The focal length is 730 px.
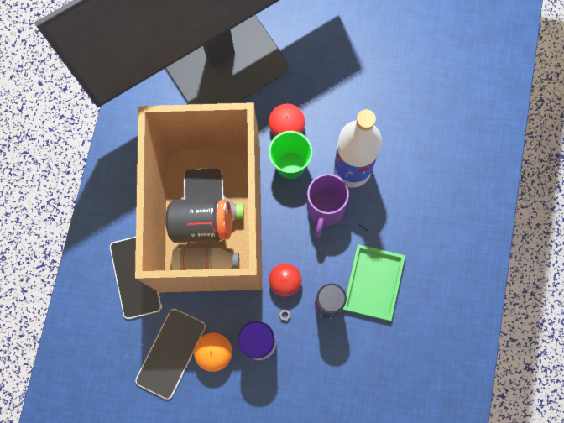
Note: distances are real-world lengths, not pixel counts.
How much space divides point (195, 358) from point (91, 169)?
44.1 centimetres

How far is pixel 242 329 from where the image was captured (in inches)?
50.66

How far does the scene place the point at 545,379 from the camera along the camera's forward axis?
2.22m

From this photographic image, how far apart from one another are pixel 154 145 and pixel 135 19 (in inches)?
10.11

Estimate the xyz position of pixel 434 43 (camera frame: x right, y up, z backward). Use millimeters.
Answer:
(317, 350, -1524)

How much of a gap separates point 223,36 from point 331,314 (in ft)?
1.87

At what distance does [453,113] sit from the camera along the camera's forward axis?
1.49 m

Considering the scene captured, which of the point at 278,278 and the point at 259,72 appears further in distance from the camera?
the point at 259,72

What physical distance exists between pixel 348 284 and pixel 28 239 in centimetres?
132.7

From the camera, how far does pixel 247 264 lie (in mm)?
1430

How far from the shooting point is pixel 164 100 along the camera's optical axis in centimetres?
150.9

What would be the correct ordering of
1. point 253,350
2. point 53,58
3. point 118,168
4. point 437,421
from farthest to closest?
point 53,58, point 118,168, point 437,421, point 253,350

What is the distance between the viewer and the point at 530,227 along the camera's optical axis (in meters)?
2.32

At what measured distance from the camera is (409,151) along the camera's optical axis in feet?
4.84

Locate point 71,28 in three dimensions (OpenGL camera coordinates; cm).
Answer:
(-31.3, 27.1, -109.1)

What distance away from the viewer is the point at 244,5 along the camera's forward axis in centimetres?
133.4

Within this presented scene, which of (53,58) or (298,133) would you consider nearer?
(298,133)
